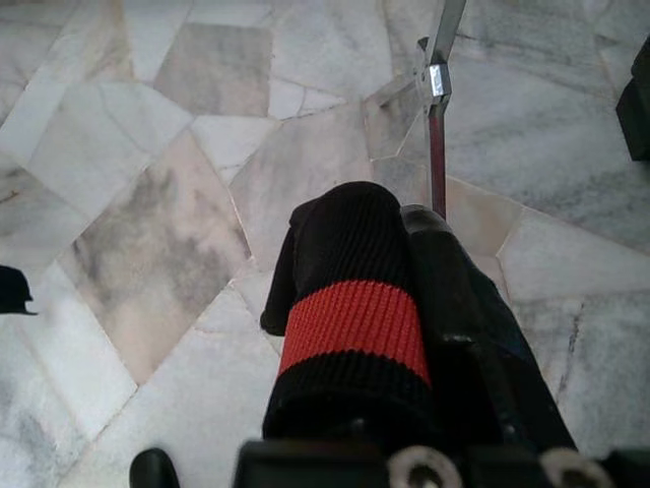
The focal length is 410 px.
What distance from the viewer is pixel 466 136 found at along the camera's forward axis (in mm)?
801

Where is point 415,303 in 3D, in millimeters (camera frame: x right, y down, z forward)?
(15, 11, 66)

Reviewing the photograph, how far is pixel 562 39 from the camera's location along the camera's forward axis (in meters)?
0.864

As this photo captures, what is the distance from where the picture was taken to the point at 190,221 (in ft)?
2.609

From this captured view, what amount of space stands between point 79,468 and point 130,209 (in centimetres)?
45.9

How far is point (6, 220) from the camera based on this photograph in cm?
84.8

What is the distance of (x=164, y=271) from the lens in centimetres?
76.4

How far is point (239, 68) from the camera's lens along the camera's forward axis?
91.2 centimetres

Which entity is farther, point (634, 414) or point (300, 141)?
point (300, 141)

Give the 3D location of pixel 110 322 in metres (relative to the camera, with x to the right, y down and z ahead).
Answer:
(-0.393, 0.154, 0.741)

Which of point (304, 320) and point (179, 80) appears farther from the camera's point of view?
point (179, 80)

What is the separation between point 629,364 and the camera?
635 mm

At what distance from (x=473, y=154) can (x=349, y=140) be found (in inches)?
9.50

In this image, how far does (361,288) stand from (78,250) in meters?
0.888

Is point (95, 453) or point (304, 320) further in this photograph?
point (95, 453)

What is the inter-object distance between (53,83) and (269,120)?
546 mm

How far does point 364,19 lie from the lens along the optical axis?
921 mm

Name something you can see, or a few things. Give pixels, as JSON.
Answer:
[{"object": "black-and-red garment", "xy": [349, 324]}]
